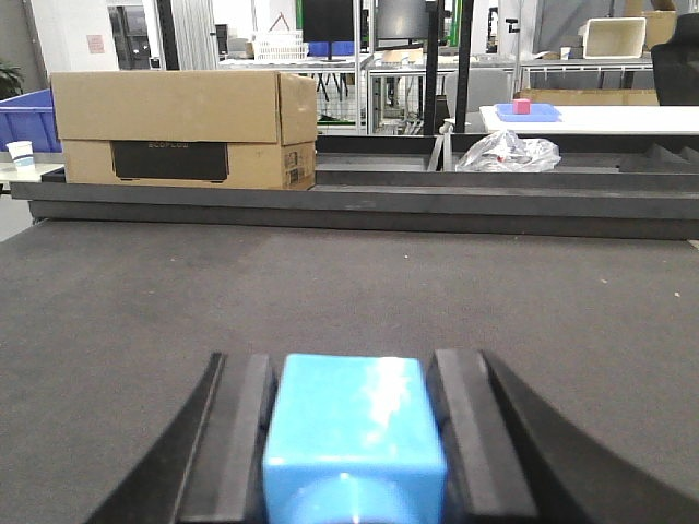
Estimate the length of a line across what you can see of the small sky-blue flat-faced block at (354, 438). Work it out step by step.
True size ≈ 2.7 cm
Edge pixels: (267, 438), (439, 438)
Apparent size = 439 - 267 = 172 px
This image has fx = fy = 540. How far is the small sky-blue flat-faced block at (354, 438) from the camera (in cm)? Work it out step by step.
Distance from the camera = focal length · true size / apparent size = 540 · 2.7 / 172 = 8.5 cm
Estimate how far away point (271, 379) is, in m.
0.100
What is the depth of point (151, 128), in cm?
103.8
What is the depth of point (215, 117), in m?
1.011
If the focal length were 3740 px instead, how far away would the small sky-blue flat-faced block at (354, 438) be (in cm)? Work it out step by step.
Distance from the camera = focal length · true size / apparent size = 3740 · 2.7 / 172 = 58.7 cm
